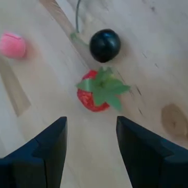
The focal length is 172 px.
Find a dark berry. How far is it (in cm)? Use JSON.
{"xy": [105, 44], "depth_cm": 12.2}
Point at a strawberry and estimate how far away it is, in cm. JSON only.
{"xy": [96, 94], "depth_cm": 12.9}
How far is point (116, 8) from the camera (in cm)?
13.1
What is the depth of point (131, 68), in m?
0.13
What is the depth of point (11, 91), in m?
0.20
